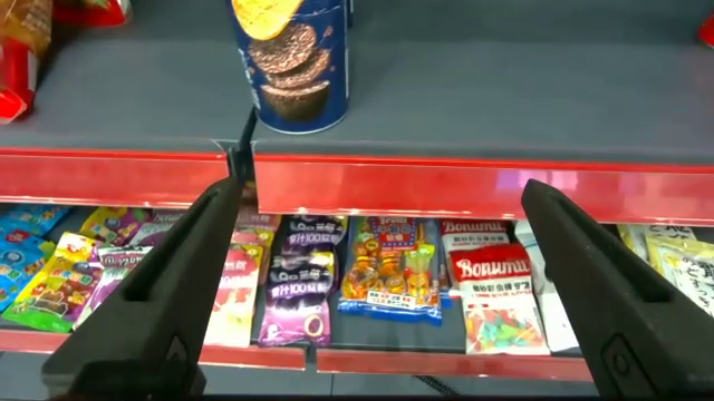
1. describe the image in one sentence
A robot gripper with two black fingers faces store-style shelves, with a blue can above and a row of colorful snack and candy bags below.
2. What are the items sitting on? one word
Shelves
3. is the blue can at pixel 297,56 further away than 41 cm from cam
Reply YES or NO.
NO
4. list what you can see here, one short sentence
A blue snack can, assorted candy and snack bags, grey shelves with red edges, and two black gripper fingers.
